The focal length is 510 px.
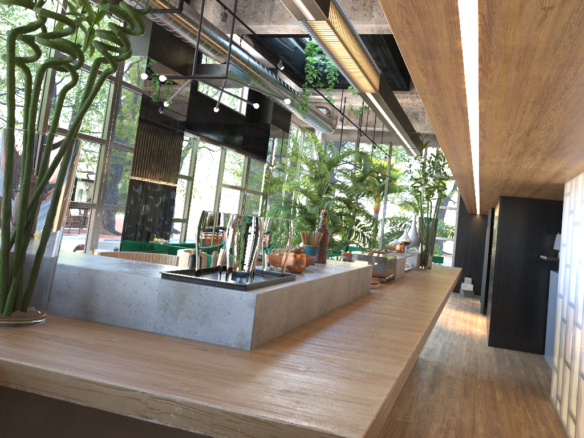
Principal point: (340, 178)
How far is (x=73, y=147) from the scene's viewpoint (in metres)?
1.40

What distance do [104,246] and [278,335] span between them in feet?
18.1

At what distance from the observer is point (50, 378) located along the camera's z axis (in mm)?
1046

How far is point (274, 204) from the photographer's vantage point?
10.2 metres

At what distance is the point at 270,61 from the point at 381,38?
2.40 m

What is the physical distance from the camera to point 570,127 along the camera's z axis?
2599mm

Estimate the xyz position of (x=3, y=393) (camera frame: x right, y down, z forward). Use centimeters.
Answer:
(-103, 66, 155)

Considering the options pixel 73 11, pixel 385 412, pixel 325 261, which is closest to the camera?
pixel 385 412

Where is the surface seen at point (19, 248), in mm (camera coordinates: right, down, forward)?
(-836, 182, 1319)

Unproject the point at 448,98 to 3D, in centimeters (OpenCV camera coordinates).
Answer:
(49, -36, 229)

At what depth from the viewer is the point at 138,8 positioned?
18.1 feet

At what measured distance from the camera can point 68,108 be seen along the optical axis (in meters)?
5.87

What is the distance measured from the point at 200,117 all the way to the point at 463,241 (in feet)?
24.9

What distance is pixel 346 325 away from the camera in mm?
1823

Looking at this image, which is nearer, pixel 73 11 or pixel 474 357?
pixel 73 11

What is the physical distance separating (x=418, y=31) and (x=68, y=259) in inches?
53.4

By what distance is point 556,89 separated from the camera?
200 centimetres

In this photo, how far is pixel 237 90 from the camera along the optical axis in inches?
378

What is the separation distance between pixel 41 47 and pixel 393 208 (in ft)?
32.0

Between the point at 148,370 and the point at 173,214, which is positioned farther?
the point at 173,214

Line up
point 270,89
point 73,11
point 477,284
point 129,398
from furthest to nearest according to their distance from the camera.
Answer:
point 477,284 → point 270,89 → point 73,11 → point 129,398

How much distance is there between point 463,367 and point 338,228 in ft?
15.7
